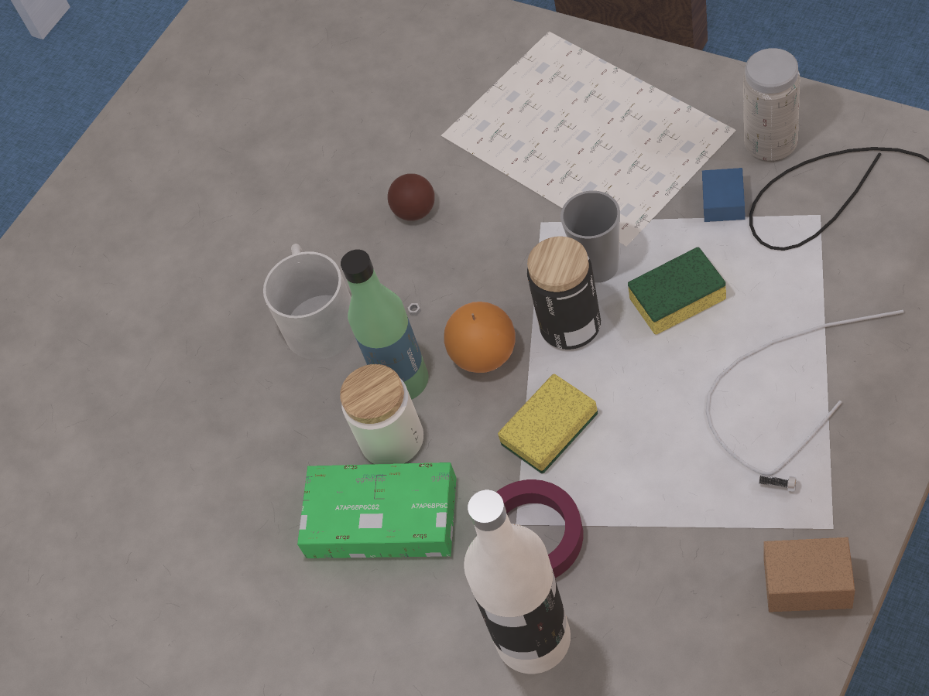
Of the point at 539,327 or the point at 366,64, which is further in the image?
the point at 366,64

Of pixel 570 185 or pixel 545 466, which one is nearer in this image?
pixel 545 466

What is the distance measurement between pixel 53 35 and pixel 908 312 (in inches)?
95.97

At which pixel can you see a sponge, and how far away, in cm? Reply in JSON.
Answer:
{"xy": [677, 290], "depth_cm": 161.8}

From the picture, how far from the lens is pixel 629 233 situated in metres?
1.710

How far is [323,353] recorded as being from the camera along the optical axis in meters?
1.683

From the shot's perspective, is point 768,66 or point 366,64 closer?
point 768,66

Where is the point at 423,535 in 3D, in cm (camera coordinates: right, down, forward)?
(-4.3, 19.3, 150.9)

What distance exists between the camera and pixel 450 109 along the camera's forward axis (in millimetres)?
1861

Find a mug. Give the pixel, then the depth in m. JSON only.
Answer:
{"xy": [307, 294], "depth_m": 1.727}

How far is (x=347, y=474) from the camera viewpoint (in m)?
1.562

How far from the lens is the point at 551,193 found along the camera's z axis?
176.1cm

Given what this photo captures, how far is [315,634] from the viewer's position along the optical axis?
151.1 centimetres

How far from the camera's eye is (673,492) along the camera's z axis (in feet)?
5.008

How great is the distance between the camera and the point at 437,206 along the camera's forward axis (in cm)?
178.1

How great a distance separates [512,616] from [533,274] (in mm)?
389

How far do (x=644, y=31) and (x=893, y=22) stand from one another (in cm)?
50.9

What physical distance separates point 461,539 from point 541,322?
25.6 cm

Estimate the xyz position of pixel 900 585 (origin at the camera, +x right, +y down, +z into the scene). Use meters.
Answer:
(0.709, 0.386, 2.387)
